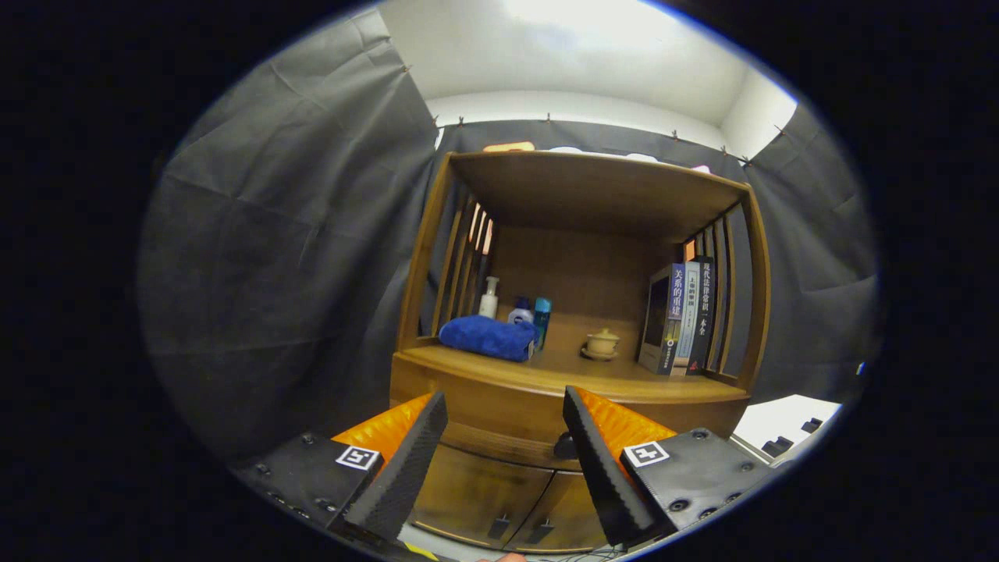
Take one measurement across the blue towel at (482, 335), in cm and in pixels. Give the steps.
Physical size ≈ 17.5 cm
Edge pixels: (440, 330), (533, 343)
Apparent size = √((533 − 440)² + (343 − 330)²) = 94 px
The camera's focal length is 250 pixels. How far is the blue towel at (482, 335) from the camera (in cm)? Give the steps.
Depth = focal length × physical size / apparent size = 250 × 17.5 / 94 = 46.5 cm
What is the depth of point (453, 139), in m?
0.94
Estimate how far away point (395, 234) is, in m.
0.84
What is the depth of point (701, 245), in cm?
47.6
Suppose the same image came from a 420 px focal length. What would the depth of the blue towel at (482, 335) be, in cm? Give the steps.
Depth = focal length × physical size / apparent size = 420 × 17.5 / 94 = 78.2 cm
